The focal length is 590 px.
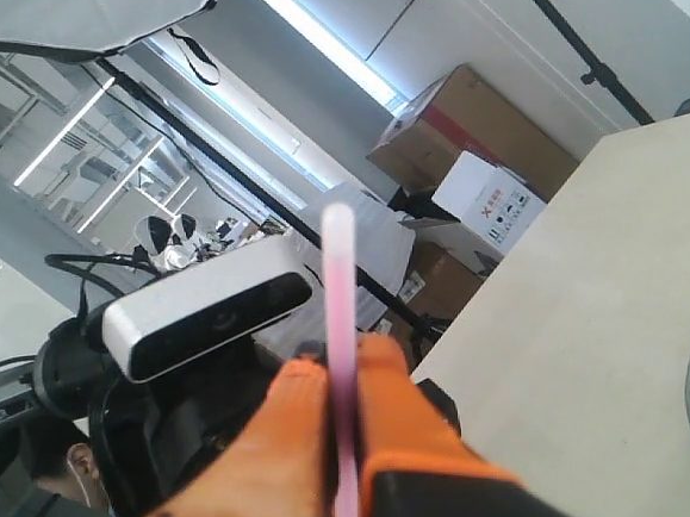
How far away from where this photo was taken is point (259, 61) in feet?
12.357

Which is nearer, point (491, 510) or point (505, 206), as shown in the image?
point (491, 510)

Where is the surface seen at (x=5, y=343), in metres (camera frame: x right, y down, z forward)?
(-1.419, 0.354, 2.479)

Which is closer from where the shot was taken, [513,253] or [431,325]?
[513,253]

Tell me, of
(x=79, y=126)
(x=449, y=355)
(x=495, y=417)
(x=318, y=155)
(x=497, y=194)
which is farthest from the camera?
(x=79, y=126)

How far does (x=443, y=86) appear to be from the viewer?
2.539 meters

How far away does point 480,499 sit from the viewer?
68 millimetres

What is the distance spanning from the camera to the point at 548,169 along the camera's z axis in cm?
256.5

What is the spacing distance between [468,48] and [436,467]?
2.683 meters

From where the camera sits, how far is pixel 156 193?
180.05 inches

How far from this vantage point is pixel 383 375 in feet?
0.330

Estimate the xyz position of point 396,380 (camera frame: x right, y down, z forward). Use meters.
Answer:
(0.008, 0.020, 0.099)

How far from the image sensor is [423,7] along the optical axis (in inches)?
100.50

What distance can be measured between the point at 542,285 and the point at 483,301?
161mm

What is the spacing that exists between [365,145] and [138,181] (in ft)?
6.269

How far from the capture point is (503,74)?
98.50 inches

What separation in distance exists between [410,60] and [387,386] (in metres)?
3.072

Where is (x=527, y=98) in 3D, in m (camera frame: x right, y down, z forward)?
(0.780, -0.687, 2.504)

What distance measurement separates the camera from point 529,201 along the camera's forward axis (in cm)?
234.1

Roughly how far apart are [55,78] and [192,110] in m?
0.977

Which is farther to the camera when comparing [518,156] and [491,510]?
[518,156]

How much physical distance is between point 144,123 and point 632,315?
4.468 m

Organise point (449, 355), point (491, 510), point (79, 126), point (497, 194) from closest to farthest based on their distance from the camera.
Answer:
point (491, 510) < point (449, 355) < point (497, 194) < point (79, 126)
